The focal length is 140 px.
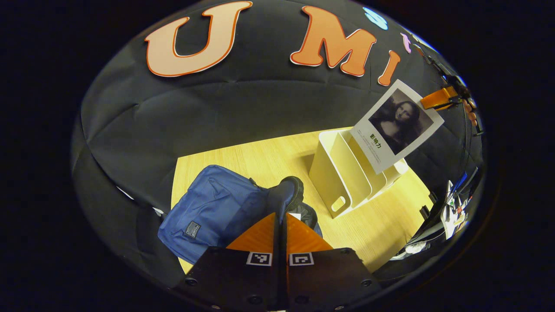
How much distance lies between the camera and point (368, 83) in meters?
0.472

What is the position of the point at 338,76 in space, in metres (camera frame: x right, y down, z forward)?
(0.247, -0.373, 0.419)

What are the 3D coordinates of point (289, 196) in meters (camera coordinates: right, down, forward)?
(0.015, 0.050, 0.155)

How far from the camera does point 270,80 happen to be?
14.94 inches

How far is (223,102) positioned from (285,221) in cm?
43.5

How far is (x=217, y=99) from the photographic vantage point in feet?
1.241

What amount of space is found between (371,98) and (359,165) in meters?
0.553

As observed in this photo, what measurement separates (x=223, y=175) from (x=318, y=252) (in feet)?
1.163

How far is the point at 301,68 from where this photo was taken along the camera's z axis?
357mm

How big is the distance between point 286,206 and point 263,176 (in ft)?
1.177

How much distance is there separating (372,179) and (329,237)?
9.85 inches

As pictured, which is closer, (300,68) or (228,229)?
(228,229)

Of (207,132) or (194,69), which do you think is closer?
(194,69)

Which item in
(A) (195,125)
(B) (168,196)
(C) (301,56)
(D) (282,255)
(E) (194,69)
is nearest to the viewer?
(D) (282,255)

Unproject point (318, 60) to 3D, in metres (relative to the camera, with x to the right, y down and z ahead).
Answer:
(0.139, -0.368, 0.332)

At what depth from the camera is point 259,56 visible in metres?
0.287

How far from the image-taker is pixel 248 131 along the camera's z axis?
0.552 metres

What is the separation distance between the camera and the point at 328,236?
12.99 inches

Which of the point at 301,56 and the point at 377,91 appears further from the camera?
the point at 377,91

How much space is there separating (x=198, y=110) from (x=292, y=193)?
0.426 metres

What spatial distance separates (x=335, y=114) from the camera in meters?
0.624

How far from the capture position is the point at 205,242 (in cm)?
22.9

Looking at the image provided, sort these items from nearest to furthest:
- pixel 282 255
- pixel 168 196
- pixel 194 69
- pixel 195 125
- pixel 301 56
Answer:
pixel 282 255, pixel 194 69, pixel 301 56, pixel 195 125, pixel 168 196
